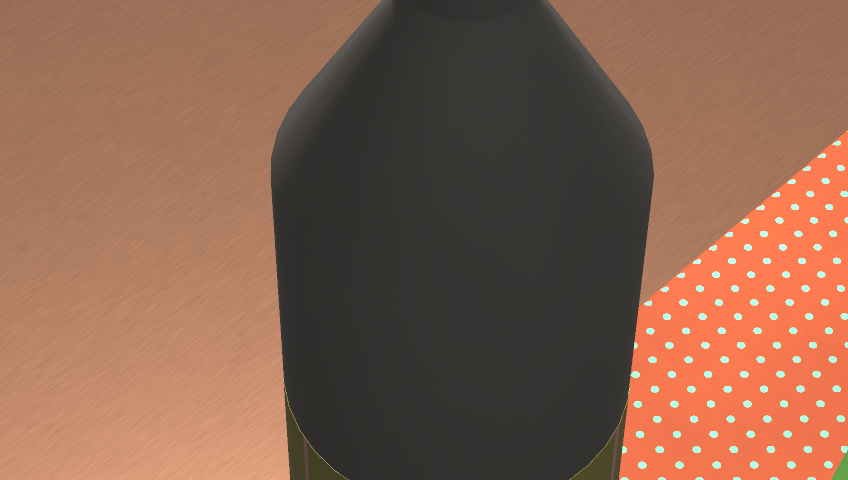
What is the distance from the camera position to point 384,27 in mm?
532

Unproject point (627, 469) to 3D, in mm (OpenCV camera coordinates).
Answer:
(65, 73, 799)

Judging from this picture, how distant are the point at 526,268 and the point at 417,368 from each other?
0.04m

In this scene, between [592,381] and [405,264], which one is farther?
[592,381]

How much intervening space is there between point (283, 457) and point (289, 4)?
1.295ft

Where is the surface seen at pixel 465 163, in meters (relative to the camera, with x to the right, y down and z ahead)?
(0.009, -0.016, 0.530)

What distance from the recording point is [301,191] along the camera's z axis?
556 millimetres

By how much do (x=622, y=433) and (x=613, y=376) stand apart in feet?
0.14

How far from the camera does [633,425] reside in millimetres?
809

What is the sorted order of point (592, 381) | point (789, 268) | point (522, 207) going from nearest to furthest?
point (522, 207) < point (592, 381) < point (789, 268)

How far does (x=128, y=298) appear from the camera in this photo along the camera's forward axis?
1635mm

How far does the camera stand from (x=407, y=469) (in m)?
0.59

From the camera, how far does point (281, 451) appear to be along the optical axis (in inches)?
61.40

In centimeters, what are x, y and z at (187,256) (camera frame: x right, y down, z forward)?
(-15.7, 1.1, 165.8)

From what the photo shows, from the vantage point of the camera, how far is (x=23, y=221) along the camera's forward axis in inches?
65.98

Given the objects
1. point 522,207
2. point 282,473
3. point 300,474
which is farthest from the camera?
point 282,473

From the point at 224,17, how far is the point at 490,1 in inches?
51.21

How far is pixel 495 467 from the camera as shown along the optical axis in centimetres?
59.1

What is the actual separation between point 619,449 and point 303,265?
119mm

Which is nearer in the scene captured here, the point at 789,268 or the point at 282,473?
the point at 789,268

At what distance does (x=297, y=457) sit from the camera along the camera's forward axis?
0.63 meters

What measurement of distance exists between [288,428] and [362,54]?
0.14 m

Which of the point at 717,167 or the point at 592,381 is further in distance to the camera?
the point at 717,167
